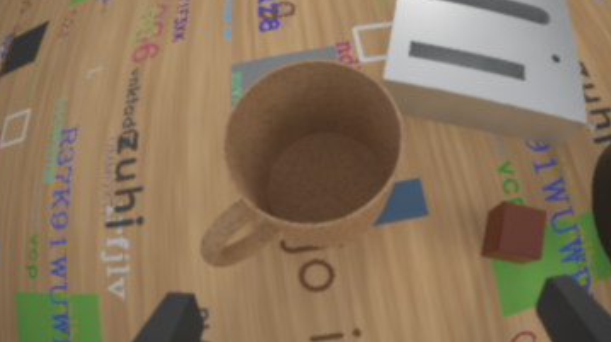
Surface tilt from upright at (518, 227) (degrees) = 90
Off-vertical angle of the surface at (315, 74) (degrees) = 0
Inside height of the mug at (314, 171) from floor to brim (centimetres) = 6.8
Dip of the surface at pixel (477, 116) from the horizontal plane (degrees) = 90
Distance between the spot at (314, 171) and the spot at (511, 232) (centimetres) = 11.2
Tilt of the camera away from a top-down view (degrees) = 21
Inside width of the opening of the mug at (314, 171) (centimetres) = 6.9
